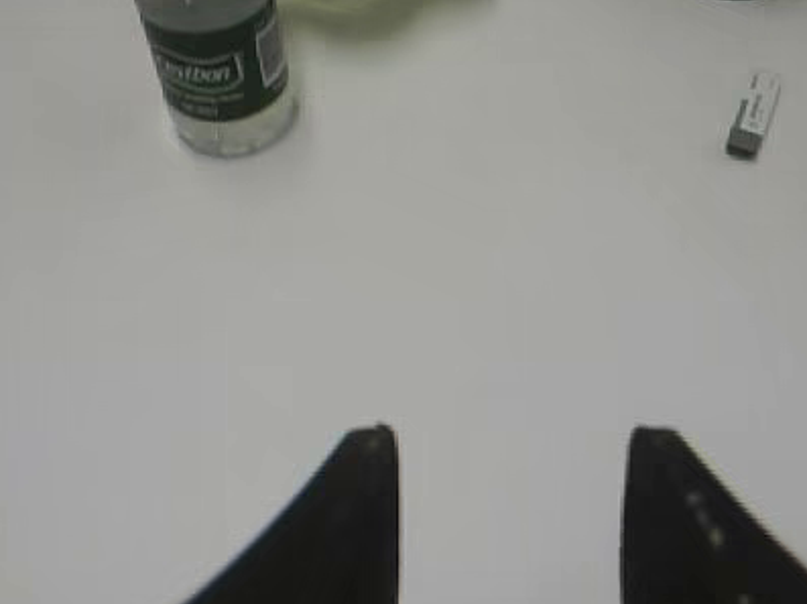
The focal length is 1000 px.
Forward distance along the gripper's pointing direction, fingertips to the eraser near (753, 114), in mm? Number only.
406
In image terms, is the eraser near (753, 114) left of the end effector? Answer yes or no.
no
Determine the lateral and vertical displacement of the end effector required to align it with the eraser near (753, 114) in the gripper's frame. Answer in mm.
right by 127, then down by 50
